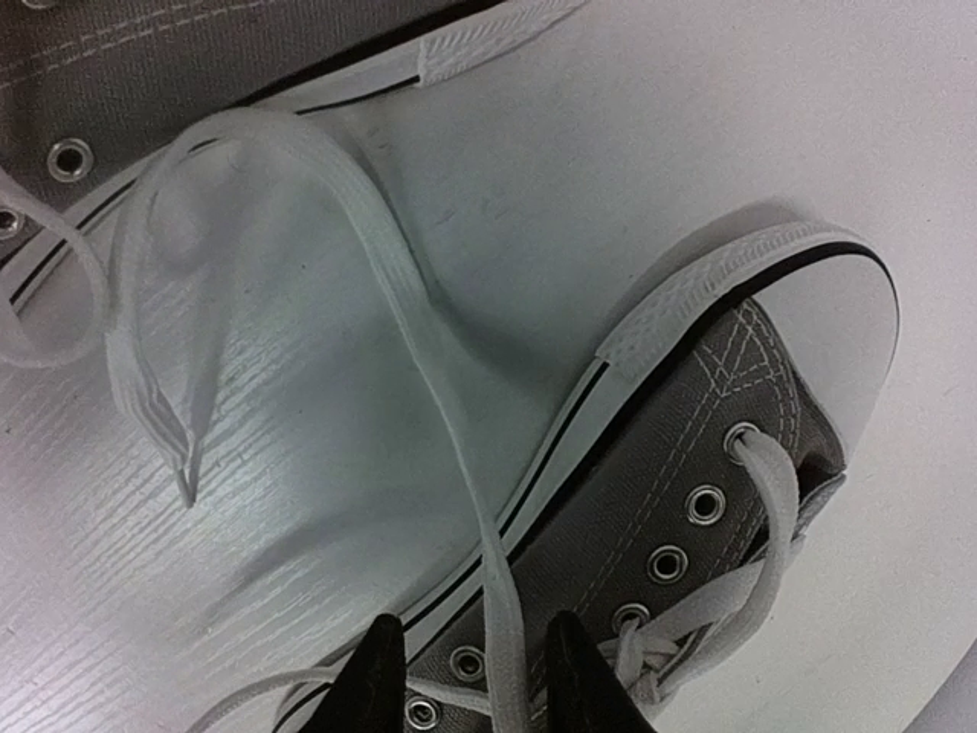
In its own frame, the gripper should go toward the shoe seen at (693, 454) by 4.5 centimeters right and 2.2 centimeters up.
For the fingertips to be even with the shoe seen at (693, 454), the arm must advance 2.7 centimeters.
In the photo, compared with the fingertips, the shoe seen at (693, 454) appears higher.
